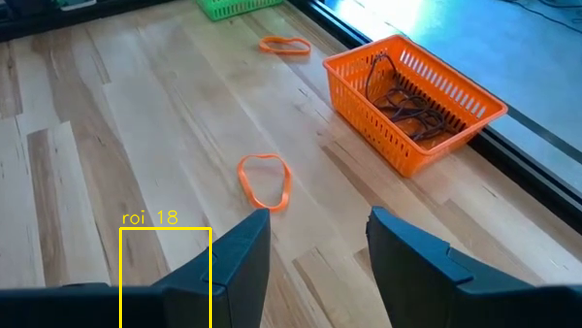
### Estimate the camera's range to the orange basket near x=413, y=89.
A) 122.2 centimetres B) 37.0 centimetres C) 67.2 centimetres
B

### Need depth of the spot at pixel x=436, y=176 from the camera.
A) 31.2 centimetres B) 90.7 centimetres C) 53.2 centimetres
A

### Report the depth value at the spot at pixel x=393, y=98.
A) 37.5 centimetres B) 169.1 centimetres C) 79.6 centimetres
A

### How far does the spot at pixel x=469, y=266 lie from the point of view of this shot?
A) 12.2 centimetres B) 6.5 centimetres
B

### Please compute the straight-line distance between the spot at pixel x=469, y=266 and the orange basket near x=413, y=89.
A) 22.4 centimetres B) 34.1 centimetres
B

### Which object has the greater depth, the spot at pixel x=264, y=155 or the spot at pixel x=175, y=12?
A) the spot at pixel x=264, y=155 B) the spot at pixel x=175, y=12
B

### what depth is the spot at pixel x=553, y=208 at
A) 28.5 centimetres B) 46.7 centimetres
A

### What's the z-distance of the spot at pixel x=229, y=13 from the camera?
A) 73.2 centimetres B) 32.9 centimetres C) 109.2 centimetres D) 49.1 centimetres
D

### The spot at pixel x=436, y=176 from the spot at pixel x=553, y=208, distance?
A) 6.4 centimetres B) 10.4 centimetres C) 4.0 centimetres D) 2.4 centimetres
B

